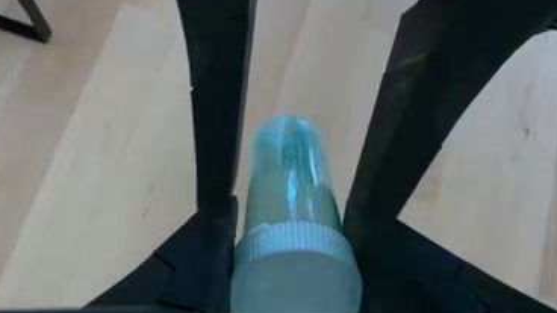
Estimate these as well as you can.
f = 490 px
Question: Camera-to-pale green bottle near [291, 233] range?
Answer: Around 3.7 in.

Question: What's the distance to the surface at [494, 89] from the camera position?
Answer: Looks like 16.6 in.

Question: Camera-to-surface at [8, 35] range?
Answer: Maybe 13.9 in.

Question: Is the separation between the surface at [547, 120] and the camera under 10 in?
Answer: no

